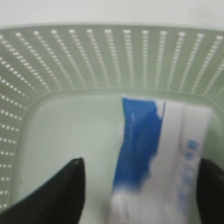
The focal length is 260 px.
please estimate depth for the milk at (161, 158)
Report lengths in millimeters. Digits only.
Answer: 219
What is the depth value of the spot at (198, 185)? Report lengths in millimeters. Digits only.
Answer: 114
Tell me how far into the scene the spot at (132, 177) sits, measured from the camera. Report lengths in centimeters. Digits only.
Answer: 21.8
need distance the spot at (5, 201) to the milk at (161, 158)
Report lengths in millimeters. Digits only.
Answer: 132
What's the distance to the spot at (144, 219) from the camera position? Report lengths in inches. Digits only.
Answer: 8.3
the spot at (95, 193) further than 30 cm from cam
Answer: no
